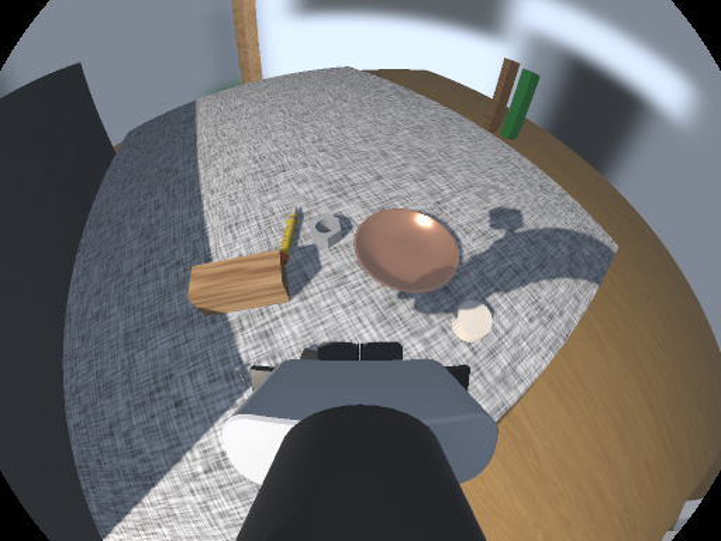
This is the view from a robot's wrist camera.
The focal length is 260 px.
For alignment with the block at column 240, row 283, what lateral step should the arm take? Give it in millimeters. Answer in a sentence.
Relative to the jaws, the side-to-side position of the block at column 240, row 283 is 123 millimetres left.
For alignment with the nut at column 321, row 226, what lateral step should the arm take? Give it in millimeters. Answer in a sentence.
Relative to the jaws, the side-to-side position of the nut at column 321, row 226 is 52 millimetres left.
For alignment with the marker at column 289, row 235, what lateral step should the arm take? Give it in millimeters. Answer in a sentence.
Relative to the jaws, the side-to-side position of the marker at column 289, row 235 is 92 millimetres left.
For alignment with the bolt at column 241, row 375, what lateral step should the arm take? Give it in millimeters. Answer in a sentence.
Relative to the jaws, the side-to-side position of the bolt at column 241, row 375 is 121 millimetres left.
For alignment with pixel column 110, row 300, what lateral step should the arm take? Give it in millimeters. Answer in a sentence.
Relative to the jaws, the side-to-side position of pixel column 110, row 300 is 386 millimetres left.
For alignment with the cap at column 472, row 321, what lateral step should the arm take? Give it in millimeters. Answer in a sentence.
Relative to the jaws, the side-to-side position of the cap at column 472, row 321 is 124 millimetres right.
